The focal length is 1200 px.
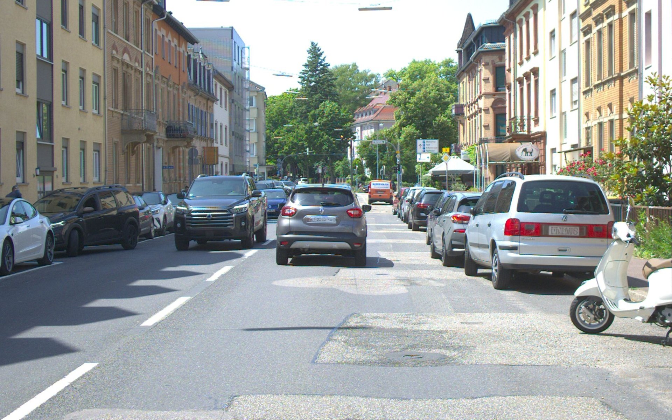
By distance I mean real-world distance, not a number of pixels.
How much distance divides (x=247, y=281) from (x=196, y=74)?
57228mm

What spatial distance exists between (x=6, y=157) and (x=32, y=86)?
364 centimetres

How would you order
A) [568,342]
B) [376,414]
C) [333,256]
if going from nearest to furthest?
[376,414], [568,342], [333,256]

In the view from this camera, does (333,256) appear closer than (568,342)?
No

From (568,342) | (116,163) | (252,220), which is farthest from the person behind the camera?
(116,163)

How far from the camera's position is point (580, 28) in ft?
167

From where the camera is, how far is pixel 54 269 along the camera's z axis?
77.9 ft

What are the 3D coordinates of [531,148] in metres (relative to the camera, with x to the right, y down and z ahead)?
(9.70, -2.76, 58.70)

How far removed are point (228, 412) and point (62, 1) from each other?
35.4m

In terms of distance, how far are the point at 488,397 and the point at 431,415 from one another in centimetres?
85

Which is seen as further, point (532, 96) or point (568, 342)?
point (532, 96)

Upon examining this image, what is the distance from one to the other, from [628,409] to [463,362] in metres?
2.42

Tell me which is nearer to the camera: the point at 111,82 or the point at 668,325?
the point at 668,325

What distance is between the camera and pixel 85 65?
1762 inches

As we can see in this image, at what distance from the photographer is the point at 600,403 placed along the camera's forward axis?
8712 mm

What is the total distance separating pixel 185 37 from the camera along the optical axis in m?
71.5

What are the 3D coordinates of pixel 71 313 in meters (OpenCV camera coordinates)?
(-3.26, 1.33, 14.91)

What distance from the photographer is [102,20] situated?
47.9 meters

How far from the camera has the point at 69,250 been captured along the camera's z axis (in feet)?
92.1

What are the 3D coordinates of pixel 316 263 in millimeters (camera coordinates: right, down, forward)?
(-344, 1144, 24011)

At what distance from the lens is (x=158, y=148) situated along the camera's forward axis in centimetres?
6032

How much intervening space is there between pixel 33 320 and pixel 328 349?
4500 millimetres

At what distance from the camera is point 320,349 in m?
11.4
